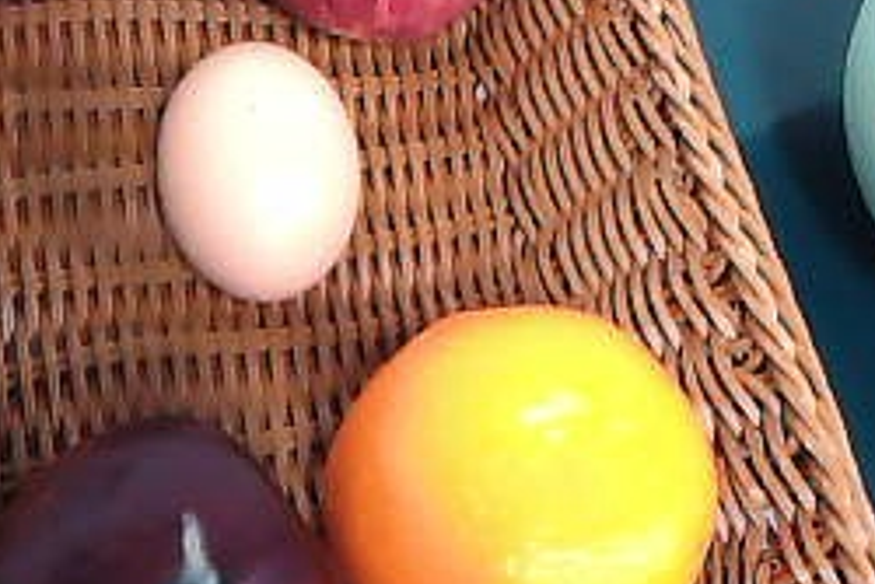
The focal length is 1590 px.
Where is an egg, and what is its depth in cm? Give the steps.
Pixel: (260, 169)
Opposite edges: (248, 42), (270, 300)
Apparent size = √((270 - 248)² + (300 - 42)²) = 259 px
True size ≈ 5.8 cm
Depth = focal length × true size / apparent size = 1590 × 5.8 / 259 = 35.6 cm
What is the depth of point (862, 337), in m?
0.421
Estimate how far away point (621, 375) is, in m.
0.311
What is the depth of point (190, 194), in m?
0.338
